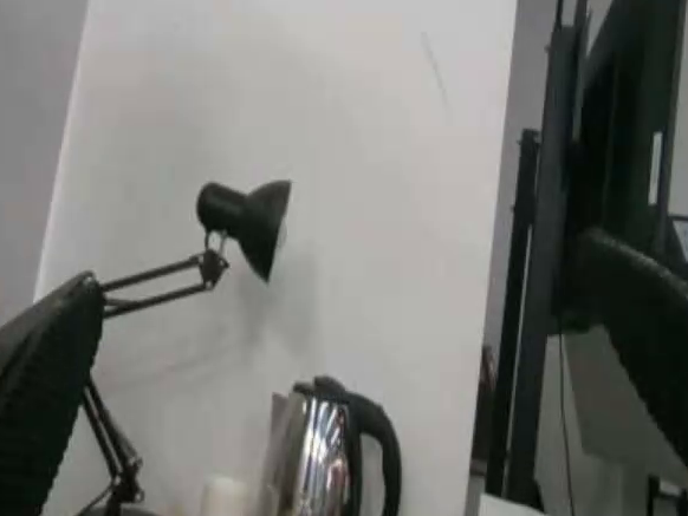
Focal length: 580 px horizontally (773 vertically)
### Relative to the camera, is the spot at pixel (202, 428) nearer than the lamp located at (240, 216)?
No.

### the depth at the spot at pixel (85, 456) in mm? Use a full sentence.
Seen from the camera, the spot at pixel (85, 456) lies at a depth of 1054 millimeters.

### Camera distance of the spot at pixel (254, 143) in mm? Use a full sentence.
The range from the camera to the spot at pixel (254, 143) is 1055 millimeters.

